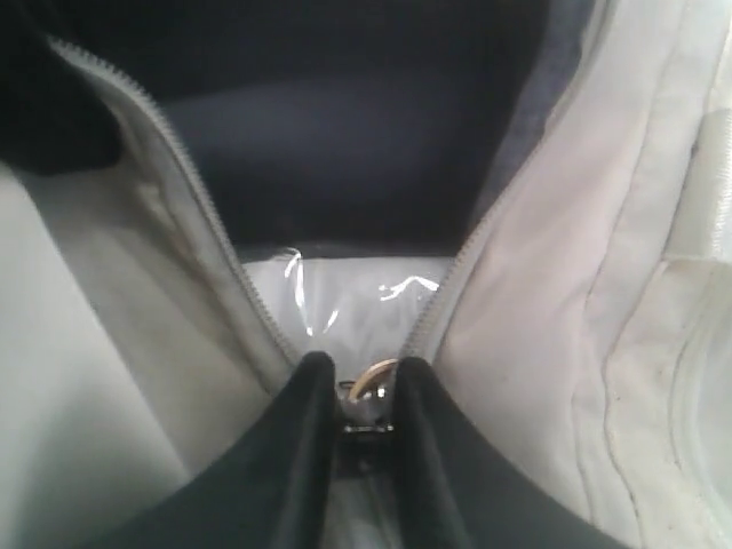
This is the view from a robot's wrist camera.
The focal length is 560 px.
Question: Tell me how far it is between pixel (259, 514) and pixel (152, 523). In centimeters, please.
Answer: 1.1 centimeters.

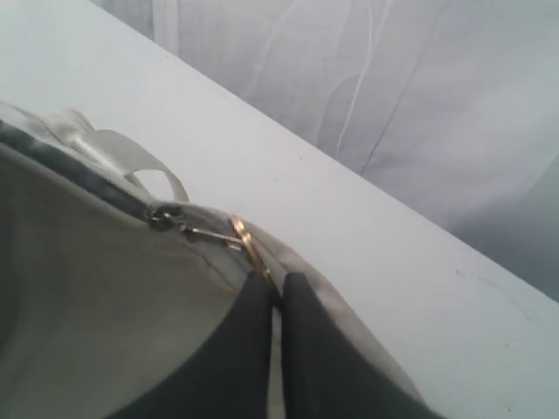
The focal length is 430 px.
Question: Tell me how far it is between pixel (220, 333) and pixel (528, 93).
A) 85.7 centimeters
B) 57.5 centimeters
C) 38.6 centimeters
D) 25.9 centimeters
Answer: C)

